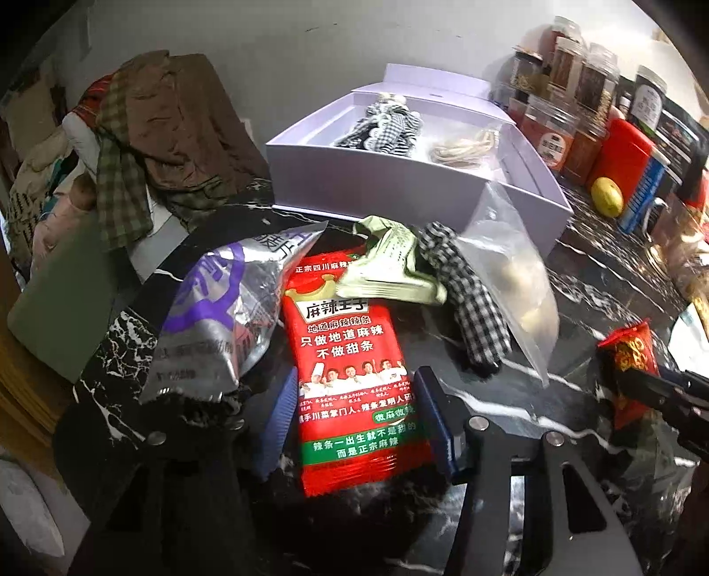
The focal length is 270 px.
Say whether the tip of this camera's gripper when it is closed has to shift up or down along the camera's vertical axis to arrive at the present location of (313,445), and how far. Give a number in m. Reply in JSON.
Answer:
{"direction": "down", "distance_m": 0.024}

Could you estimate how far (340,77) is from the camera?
19.24 inches

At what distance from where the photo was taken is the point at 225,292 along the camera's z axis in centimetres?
10.3

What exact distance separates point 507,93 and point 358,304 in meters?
0.511

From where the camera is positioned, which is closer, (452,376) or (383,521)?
(383,521)

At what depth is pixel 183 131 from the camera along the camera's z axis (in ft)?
1.562

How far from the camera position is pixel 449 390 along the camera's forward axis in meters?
0.125

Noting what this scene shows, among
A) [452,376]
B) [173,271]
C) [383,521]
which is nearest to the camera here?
[383,521]

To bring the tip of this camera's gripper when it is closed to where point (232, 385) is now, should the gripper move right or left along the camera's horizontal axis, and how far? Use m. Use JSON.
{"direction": "left", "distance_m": 0.037}

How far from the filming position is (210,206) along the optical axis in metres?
0.598

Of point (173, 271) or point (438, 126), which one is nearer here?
point (173, 271)

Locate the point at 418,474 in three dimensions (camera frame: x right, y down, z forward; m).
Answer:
(0.029, 0.077, 0.101)

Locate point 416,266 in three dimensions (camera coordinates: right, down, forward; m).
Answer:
(0.035, -0.019, 0.148)

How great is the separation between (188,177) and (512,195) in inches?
26.72

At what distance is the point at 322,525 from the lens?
8.6 cm

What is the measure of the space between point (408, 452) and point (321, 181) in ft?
0.572

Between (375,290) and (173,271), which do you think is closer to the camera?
(375,290)

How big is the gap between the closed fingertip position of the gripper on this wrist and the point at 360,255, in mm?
66

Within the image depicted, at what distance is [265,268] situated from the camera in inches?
4.82

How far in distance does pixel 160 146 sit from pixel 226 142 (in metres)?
0.228

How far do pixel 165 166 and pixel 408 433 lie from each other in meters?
0.692

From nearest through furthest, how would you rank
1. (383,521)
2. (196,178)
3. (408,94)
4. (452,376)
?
(383,521)
(452,376)
(408,94)
(196,178)

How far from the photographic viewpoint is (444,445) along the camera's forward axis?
0.072m

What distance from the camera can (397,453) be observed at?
10.0 cm

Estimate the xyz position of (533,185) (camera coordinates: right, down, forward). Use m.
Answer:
(0.168, -0.107, 0.198)

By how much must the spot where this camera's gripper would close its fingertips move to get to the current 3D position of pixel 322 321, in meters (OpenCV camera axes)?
(-0.015, -0.024, 0.000)

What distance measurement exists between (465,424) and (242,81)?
0.904 metres
